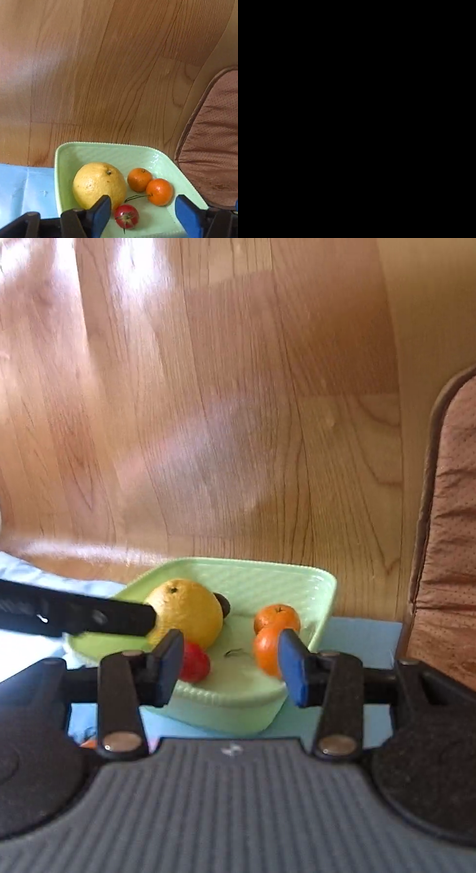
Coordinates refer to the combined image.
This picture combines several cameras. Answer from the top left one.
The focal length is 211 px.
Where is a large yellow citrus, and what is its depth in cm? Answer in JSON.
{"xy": [98, 185], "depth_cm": 22.8}
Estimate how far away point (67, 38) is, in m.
0.240
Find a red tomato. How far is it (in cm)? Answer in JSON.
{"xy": [127, 216], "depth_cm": 24.0}
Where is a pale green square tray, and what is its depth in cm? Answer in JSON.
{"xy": [164, 163], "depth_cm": 33.4}
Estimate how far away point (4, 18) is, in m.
0.191
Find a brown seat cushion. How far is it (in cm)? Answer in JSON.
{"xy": [237, 137], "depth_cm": 46.3}
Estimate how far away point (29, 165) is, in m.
0.300
